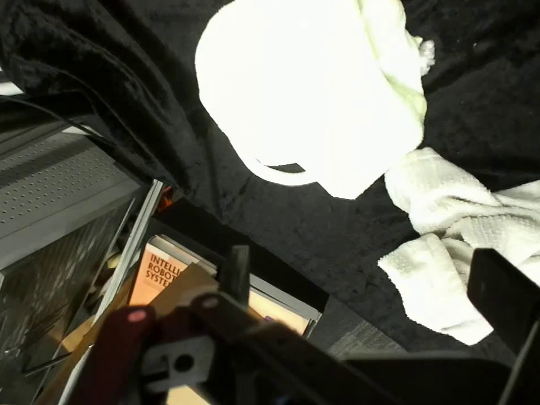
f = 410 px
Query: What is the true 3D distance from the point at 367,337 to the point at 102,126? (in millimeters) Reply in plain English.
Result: Somewhere around 1351mm.
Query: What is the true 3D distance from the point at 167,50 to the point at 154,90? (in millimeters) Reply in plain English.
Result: Somewhere around 46mm.
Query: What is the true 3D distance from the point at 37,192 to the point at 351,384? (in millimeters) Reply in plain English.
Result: Somewhere around 1306mm.
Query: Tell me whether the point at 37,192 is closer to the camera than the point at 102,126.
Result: No.
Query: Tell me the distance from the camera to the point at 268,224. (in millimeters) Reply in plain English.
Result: It's roughly 486mm from the lens.
